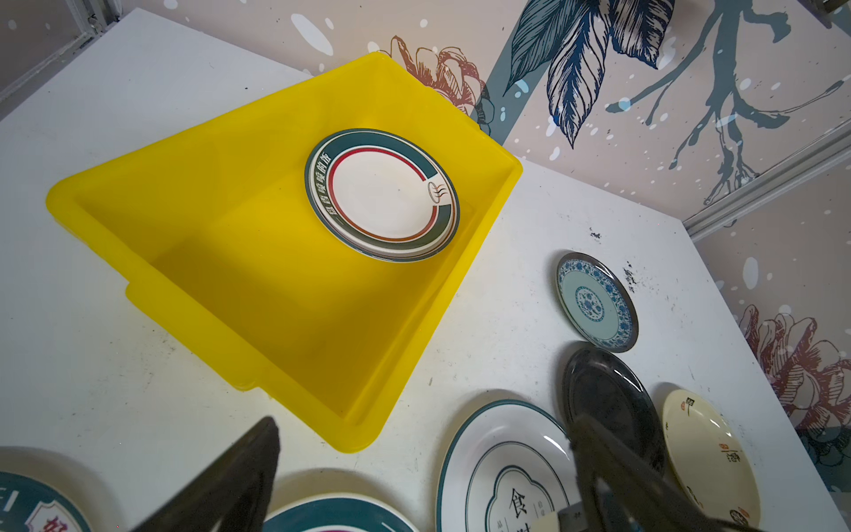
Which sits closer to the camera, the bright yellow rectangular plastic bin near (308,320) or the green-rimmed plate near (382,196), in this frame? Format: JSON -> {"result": "bright yellow rectangular plastic bin"}
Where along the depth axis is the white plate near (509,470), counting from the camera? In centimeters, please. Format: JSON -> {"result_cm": 29.2}
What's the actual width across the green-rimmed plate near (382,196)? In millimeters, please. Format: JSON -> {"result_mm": 192}
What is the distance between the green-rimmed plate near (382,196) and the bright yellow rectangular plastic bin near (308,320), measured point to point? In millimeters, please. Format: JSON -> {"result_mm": 171}
